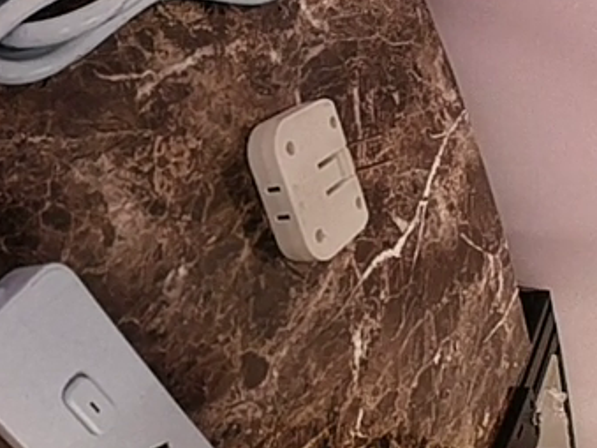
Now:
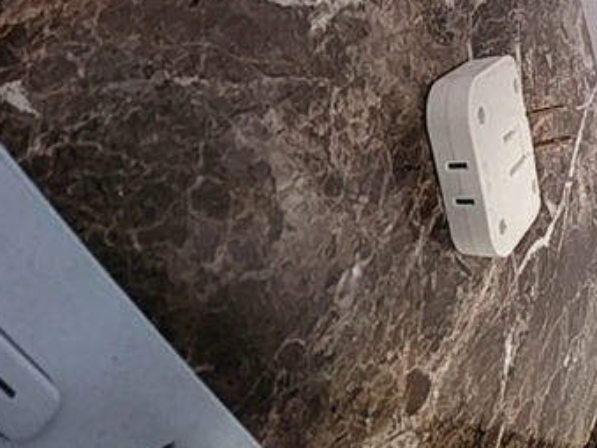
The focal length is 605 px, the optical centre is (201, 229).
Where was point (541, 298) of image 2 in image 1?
[394, 301]
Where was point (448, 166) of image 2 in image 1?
[267, 190]
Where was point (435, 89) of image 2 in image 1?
[256, 130]
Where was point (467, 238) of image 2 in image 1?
[290, 247]
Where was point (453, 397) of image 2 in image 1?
[296, 379]
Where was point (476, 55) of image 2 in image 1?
[304, 100]
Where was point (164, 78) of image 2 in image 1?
[21, 138]
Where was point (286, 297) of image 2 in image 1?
[119, 287]
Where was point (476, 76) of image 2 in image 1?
[285, 118]
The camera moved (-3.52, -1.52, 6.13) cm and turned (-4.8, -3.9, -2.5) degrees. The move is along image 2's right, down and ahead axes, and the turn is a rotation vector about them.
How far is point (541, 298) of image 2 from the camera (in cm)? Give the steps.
In image 1: (394, 301)
Lens distortion: too large to triangulate
Depth by eye ≈ 25.9 cm
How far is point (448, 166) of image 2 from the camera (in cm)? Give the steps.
In image 1: (267, 190)
Lens distortion: too large to triangulate
Depth by eye ≈ 18.6 cm
